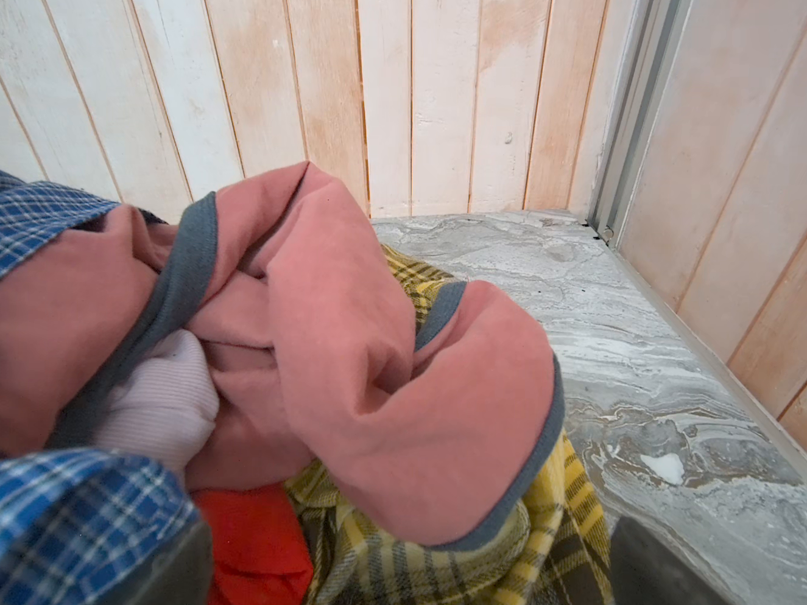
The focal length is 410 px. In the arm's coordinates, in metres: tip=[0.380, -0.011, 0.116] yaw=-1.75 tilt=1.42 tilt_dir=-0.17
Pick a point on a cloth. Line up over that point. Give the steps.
Cloth: at (163, 405)
Where the gripper would land: below the image
Gap right in the image ≈ -0.076 m
Gap up in the image ≈ 0.040 m
Image right, in the arm's axes = (cos(yaw), sin(yaw)) = (cos(-1.75), sin(-1.75)) = (-0.178, -0.984)
Image up, in the arm's axes = (-sin(yaw), cos(yaw)) = (0.984, -0.178)
Move = gap right * image right + gap up * image up = -0.076 * (-0.178, -0.984) + 0.040 * (0.984, -0.178) = (0.053, 0.068) m
Goal = tip + move = (0.380, -0.011) + (0.053, 0.068) = (0.433, 0.057) m
Length of the move = sqrt(0.053^2 + 0.068^2) = 0.086 m
Lined up to begin with (within 0.02 m)? 0.086 >= 0.02, so no
